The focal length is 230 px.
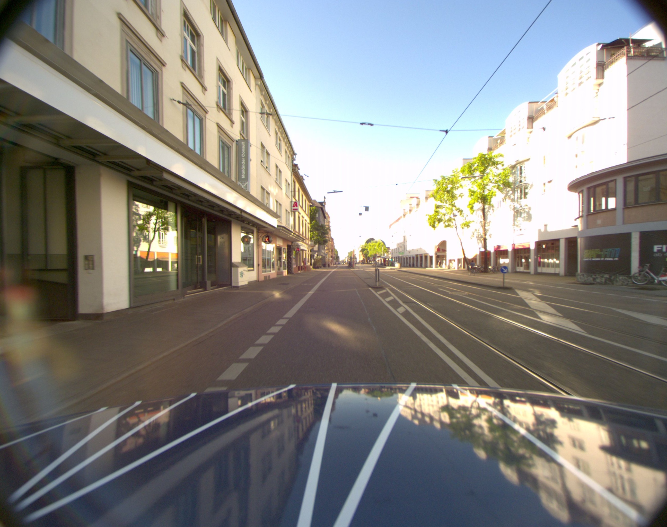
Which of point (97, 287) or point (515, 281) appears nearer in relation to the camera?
point (97, 287)

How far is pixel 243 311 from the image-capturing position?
7704mm

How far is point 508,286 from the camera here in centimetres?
1464

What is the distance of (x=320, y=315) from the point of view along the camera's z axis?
290 inches

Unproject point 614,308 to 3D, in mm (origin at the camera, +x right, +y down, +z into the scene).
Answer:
(9808, 1496, 8206)

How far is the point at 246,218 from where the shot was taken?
10.6 m

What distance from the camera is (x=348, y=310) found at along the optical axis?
800 cm

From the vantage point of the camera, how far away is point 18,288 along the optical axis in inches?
208

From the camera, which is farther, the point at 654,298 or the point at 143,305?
the point at 654,298

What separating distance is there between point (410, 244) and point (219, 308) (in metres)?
66.9

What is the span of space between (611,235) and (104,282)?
2280cm

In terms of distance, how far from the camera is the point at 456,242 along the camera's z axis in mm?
41673

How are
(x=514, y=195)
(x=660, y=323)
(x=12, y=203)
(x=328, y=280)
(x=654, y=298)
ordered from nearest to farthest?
(x=12, y=203) → (x=660, y=323) → (x=654, y=298) → (x=328, y=280) → (x=514, y=195)

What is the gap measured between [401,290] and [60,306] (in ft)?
41.7

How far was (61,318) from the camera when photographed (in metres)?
5.39

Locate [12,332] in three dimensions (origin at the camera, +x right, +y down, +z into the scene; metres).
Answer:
(-6.76, 1.39, 4.91)

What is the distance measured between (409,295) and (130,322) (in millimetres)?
10346

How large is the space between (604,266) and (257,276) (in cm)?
2091

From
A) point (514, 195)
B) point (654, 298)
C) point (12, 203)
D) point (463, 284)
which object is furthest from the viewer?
point (514, 195)

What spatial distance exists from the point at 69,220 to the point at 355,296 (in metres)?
9.61

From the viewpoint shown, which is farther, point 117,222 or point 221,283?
point 221,283

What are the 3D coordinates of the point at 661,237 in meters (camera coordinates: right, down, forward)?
(16.60, -1.47, 11.90)

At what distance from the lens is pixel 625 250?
12909mm
